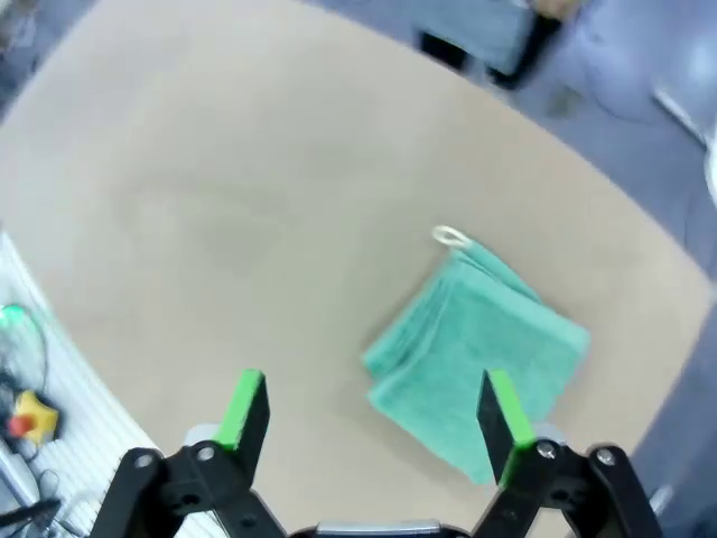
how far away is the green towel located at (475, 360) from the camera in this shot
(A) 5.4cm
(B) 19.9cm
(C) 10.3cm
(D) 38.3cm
D
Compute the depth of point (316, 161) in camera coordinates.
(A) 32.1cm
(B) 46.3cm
B
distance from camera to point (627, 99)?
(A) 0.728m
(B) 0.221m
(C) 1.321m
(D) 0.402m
C
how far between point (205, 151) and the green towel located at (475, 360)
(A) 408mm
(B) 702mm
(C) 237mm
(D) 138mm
A
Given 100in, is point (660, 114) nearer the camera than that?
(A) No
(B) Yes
B
